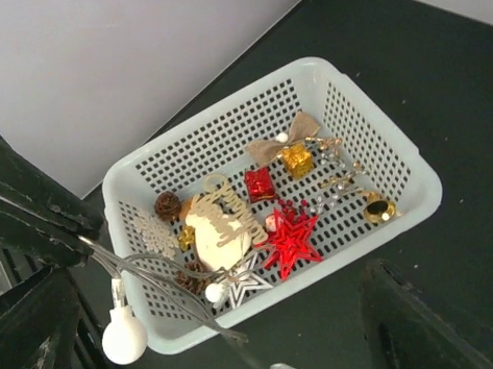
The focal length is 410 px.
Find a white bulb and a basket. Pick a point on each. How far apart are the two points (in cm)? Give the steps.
White bulb: pixel (124, 336), depth ≈ 13.7 cm
Basket: pixel (207, 143), depth ≈ 58.5 cm
Gap across the image ≈ 6.8 cm
Depth gap = 58.5 − 13.7 = 44.8 cm
Distance = √(gap across the image² + depth gap²) = √(6.8² + 44.8²) = 45.3 cm
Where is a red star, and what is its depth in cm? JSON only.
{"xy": [289, 243], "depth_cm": 50.8}
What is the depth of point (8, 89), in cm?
56.7
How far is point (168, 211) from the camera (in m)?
0.585
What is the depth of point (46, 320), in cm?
7.8
